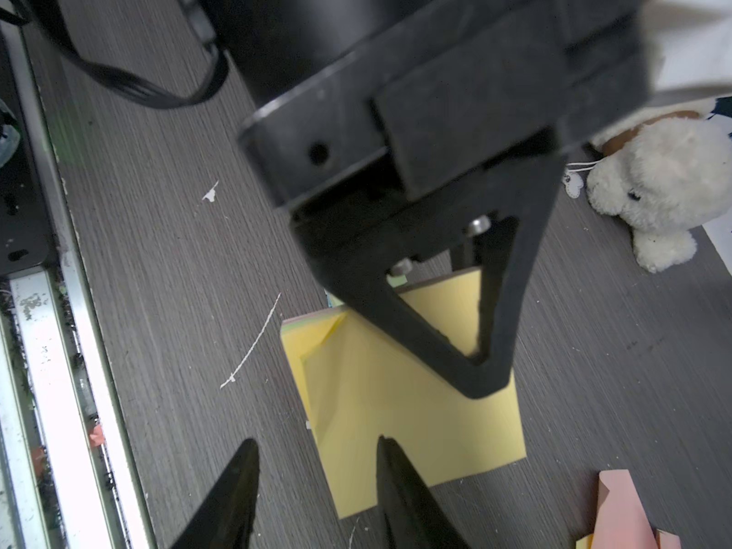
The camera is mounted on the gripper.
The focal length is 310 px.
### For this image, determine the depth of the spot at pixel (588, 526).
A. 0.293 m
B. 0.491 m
A.

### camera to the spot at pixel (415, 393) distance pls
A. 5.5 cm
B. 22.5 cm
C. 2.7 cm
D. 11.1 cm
D.

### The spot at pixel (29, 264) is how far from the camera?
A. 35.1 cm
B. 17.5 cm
B.

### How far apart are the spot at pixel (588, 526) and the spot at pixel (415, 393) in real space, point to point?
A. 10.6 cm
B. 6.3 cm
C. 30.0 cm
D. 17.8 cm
C.

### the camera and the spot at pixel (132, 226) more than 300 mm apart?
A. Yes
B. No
B.

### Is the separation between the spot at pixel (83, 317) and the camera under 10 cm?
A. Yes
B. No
B.

